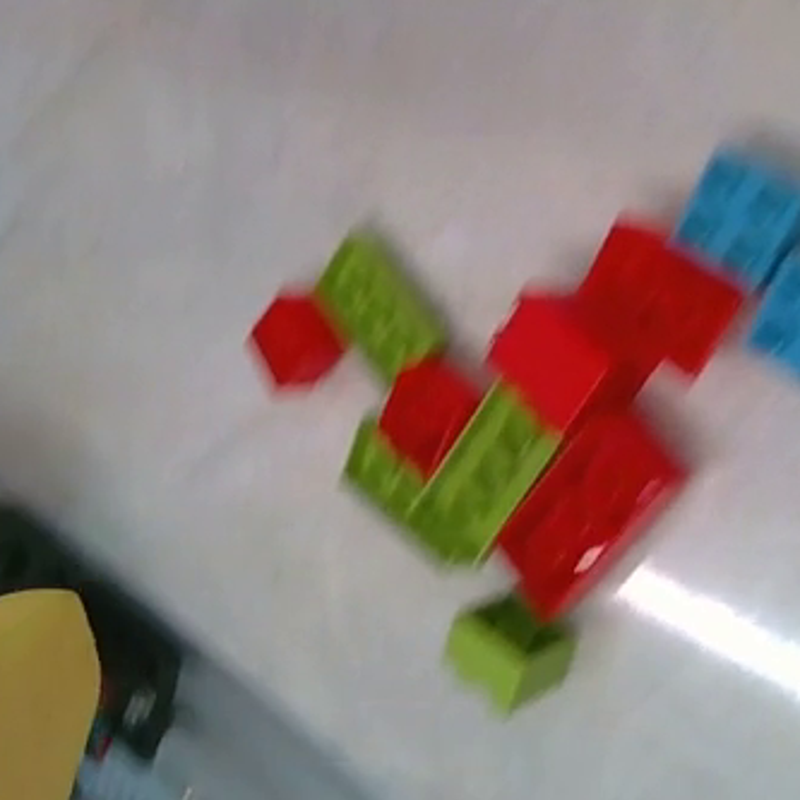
From the camera's view, which side of the green brick near column 515, row 659 faces away from the light blue studded plastic brick near column 750, row 215, right or left, so a sideways reach there won't hit the light blue studded plastic brick near column 750, row 215?
left
If a horizontal line sweeps down the photo from its top edge, which would it touch first, the green brick near column 515, row 659 or the red block near column 611, row 479?
the red block
If you covered the left half of this photo with your hand, would most of the red block near column 611, row 479 still be visible?
yes
If a push sent the light blue studded plastic brick near column 750, row 215 sliding toward the green brick near column 515, row 659, which direction would it head from the camera's viewpoint, left or right?
left
Is it false that the red block near column 611, row 479 sits right of the photo's centre?
no
